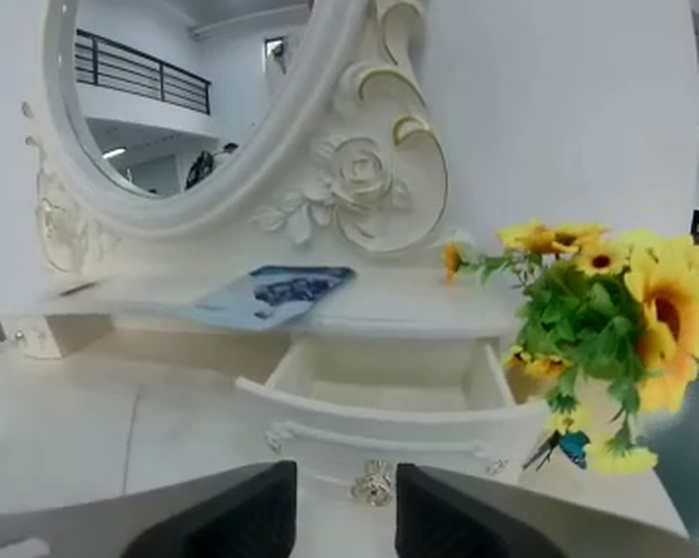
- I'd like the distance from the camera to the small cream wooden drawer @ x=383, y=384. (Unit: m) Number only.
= 0.226
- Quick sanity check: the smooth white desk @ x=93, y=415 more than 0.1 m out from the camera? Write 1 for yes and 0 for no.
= 1
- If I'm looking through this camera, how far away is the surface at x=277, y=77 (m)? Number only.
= 0.288
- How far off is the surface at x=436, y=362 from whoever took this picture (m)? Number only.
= 0.211
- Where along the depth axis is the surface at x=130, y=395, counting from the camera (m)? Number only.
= 0.255
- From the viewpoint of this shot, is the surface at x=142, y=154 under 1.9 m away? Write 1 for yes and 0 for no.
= 0
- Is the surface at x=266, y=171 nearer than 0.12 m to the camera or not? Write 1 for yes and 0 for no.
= 0
